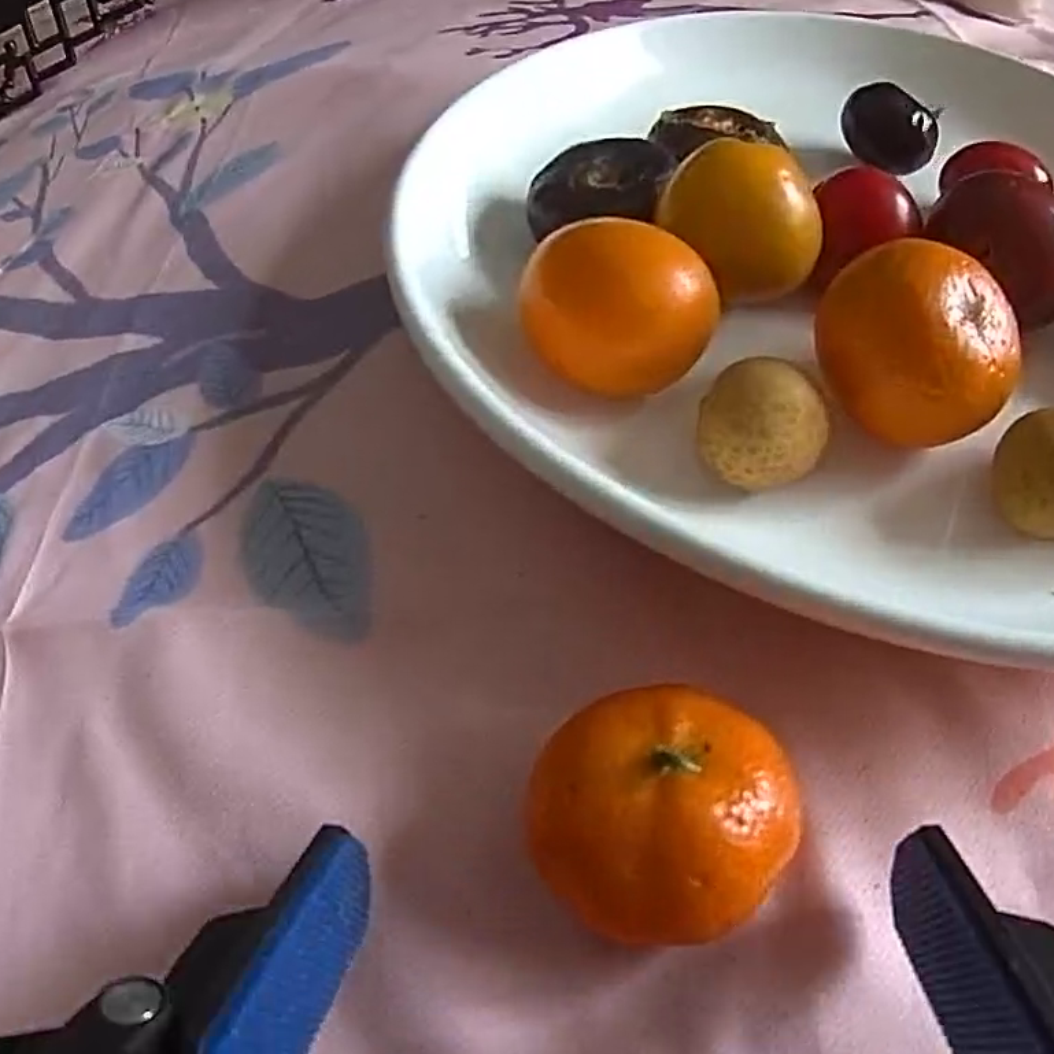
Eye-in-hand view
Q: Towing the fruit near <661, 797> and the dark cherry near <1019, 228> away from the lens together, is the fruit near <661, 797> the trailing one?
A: Yes
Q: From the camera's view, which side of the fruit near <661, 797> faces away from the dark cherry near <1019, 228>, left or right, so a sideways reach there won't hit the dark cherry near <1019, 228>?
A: Left
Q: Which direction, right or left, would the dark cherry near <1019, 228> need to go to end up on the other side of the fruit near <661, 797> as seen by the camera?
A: Left
